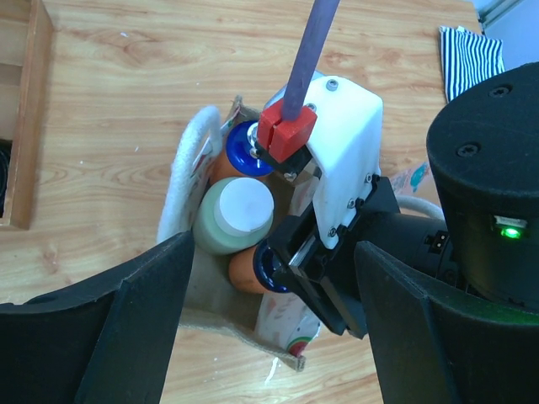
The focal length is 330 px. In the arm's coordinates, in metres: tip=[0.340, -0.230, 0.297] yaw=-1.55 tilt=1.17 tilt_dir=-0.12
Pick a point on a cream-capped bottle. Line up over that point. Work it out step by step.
Cream-capped bottle: at (234, 216)
Where the gripper would land: (205, 277)
Offset right in the picture ~ 0.004 m
Offset up in the picture ~ 0.042 m
Picture right, in the arm's axes = (cos(yaw), sin(yaw)) = (cos(-1.55), sin(-1.55)) = (0.021, -1.000)
Picture up, in the arm's axes = (-sin(yaw), cos(yaw)) = (1.000, 0.021)
Move = offset right * picture right + offset up * picture up = 0.004 * (0.021, -1.000) + 0.042 * (1.000, 0.021) = (0.042, -0.003) m
New position = tip + move = (0.340, -0.230) + (0.042, -0.003) = (0.382, -0.233) m
Length of the move = sqrt(0.042**2 + (-0.003)**2) = 0.042 m
Lined up already (within 0.02 m)? 0.042 >= 0.02, so no
